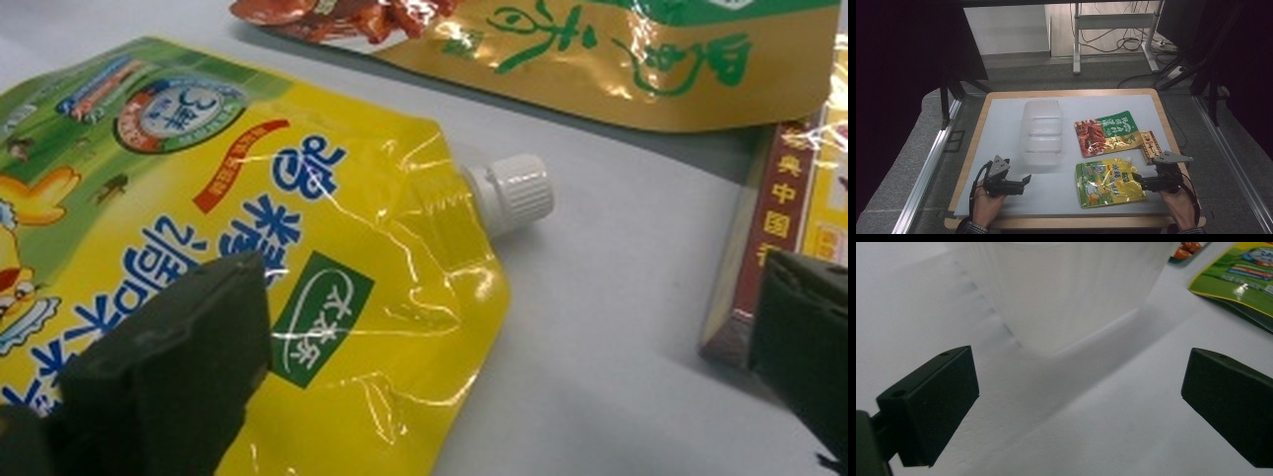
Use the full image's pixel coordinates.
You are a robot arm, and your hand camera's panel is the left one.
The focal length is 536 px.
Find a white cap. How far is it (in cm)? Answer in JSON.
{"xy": [509, 192], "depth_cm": 14.7}
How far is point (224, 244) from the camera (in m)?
0.146
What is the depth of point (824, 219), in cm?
13.7
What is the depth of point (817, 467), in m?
0.129
